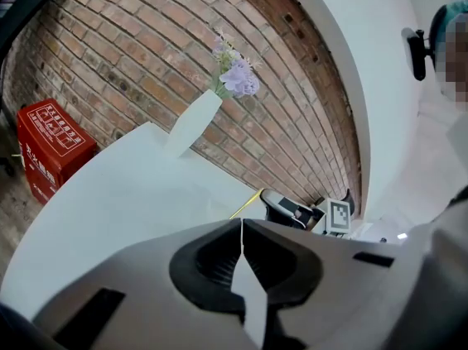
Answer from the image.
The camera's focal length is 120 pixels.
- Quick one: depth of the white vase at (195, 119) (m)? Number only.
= 0.310
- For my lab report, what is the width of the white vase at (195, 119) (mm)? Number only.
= 74
